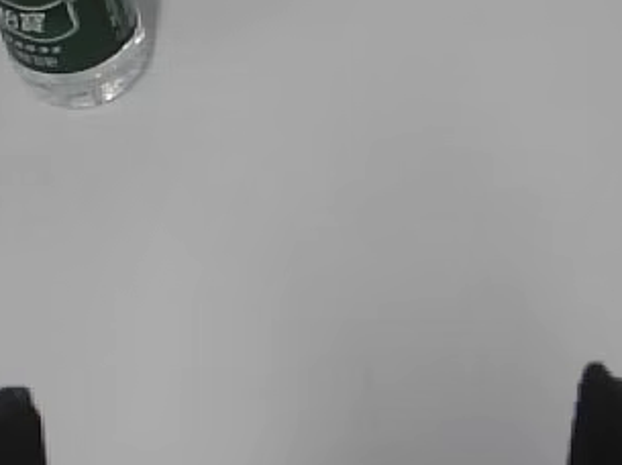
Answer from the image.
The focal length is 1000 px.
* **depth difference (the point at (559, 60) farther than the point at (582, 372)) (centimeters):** 9.2
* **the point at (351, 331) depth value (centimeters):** 37.0
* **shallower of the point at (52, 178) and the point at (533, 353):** point at (533, 353)
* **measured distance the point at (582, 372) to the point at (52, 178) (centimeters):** 22.8
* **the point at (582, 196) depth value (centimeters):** 40.0
